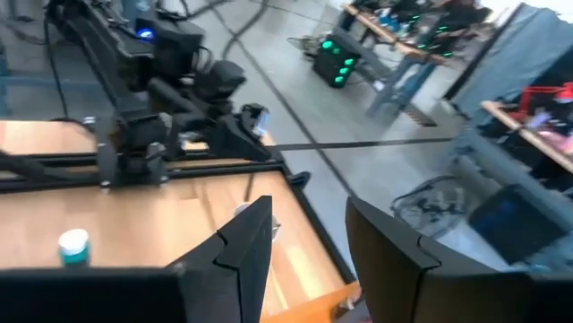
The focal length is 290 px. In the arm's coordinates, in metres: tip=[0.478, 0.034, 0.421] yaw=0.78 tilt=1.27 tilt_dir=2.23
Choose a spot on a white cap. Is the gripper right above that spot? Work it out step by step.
White cap: at (72, 241)
Where the gripper would land: below the picture
Error right in the picture: about -0.192 m
Error up in the picture: about 0.155 m
Picture right, in the arm's axes = (cos(yaw), sin(yaw)) = (cos(0.78), sin(0.78)) = (0.711, 0.703)
Picture up, in the arm's axes = (-sin(yaw), cos(yaw)) = (-0.703, 0.711)
Move = error right * picture right + error up * picture up = -0.192 * (0.711, 0.703) + 0.155 * (-0.703, 0.711) = (-0.245, -0.025) m
Goal = tip + move = (0.478, 0.034) + (-0.245, -0.025) = (0.233, 0.009) m
Length of the move = sqrt((-0.245)^2 + (-0.025)^2) = 0.246 m
Lined up (within 0.02 m)? 0.246 >= 0.02, so no
